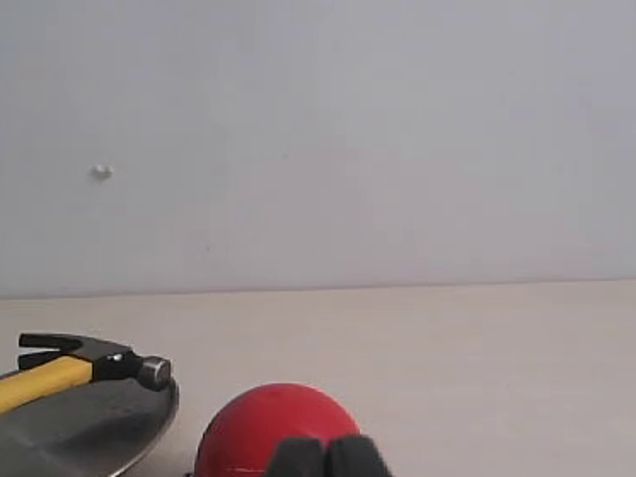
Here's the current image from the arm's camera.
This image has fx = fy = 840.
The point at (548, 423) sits 51.8 cm from the camera.
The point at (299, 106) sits 71.6 cm from the camera.
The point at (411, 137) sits 69.8 cm from the camera.
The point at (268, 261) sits 79.1 cm from the camera.
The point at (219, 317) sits 76.1 cm from the camera.
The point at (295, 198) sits 75.4 cm from the camera.
